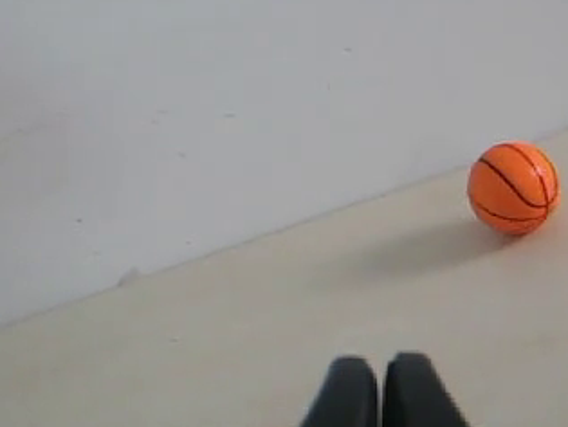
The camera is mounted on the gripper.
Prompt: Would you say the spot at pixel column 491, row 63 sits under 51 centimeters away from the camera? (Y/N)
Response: N

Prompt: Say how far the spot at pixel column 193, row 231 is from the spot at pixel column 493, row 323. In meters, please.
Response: about 0.300 meters

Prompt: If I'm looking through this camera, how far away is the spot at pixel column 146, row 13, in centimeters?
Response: about 64.1 centimeters

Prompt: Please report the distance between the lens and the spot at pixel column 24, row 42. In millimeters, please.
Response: about 654 millimeters

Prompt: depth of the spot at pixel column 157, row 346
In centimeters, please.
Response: about 64.3 centimeters

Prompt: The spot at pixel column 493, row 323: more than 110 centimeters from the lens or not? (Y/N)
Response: N

